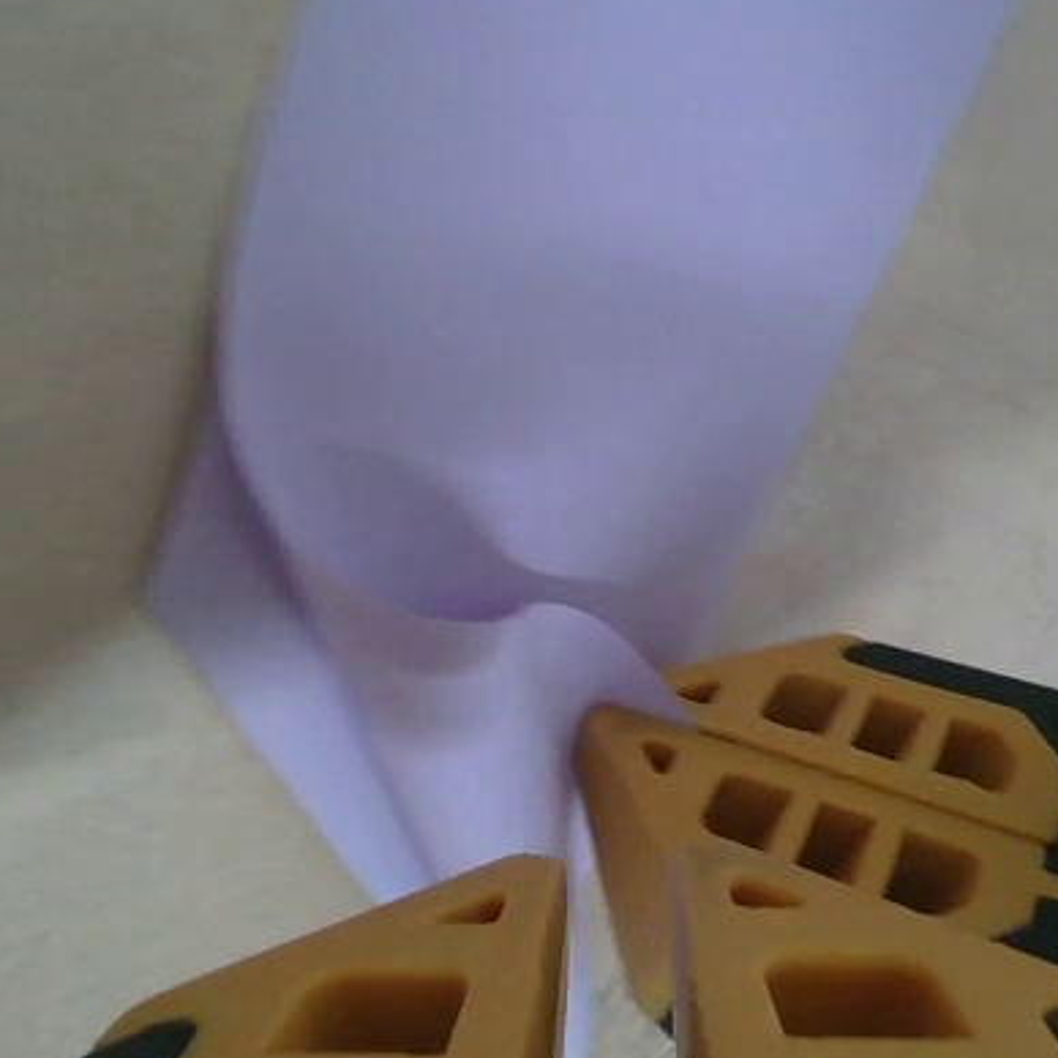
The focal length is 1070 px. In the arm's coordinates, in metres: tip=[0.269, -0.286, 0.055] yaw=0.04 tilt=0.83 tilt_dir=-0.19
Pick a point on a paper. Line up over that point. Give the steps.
Paper: at (584, 265)
Going straight down, the gripper lands at: (342, 669)
Gap right in the image ≈ 0.036 m
Gap up in the image ≈ 0.036 m
Image right, in the arm's axes = (cos(yaw), sin(yaw)) = (cos(0.04), sin(0.04)) = (0.999, 0.040)
Image up, in the arm's axes = (-sin(yaw), cos(yaw)) = (-0.040, 0.999)
Move = gap right * image right + gap up * image up = 0.036 * (0.999, 0.040) + 0.036 * (-0.040, 0.999) = (0.035, 0.037) m
Target = tip + move = (0.269, -0.286) + (0.035, 0.037) = (0.304, -0.249) m
Length of the move = sqrt(0.035^2 + 0.037^2) = 0.051 m
Lined up to begin with (within 0.02 m)? 0.051 >= 0.02, so no
